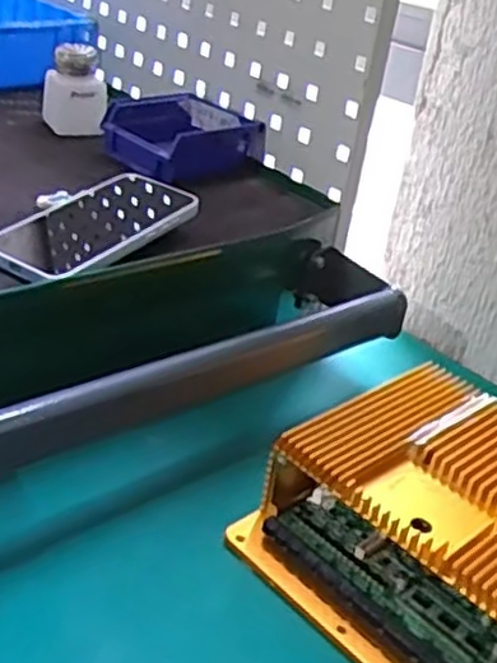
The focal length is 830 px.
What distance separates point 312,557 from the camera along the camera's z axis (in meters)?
0.489

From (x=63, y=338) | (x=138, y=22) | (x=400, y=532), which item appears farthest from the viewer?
(x=138, y=22)

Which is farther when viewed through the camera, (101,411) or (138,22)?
(138,22)

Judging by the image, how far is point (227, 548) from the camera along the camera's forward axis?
1.687 ft

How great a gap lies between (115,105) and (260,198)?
0.159 meters

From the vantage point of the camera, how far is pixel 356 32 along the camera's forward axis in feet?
2.054

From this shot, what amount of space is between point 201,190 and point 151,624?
367 millimetres

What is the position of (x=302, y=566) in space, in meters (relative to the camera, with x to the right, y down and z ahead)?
(0.031, 0.135, 0.491)

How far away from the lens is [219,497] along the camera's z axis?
0.544 m

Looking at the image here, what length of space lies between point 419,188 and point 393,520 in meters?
0.356

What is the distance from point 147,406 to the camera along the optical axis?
0.543 m

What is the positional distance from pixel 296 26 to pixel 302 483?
37.8 centimetres

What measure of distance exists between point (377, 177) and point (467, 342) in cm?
16.6

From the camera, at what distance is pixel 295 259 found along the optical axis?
67.8 cm

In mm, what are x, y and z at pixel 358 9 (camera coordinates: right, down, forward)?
(85, -246, 618)

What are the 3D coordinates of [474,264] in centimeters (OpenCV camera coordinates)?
(19.3, -5.8, 70.8)

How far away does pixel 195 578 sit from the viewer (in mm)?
503

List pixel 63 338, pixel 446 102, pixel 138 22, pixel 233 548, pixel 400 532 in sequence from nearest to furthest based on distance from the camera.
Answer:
pixel 400 532 < pixel 233 548 < pixel 63 338 < pixel 446 102 < pixel 138 22

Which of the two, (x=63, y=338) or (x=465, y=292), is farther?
(x=465, y=292)

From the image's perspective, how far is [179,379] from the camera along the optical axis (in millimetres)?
535

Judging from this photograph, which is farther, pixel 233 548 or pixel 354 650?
pixel 233 548

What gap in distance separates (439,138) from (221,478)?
34.6cm

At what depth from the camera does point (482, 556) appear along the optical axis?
17.35 inches
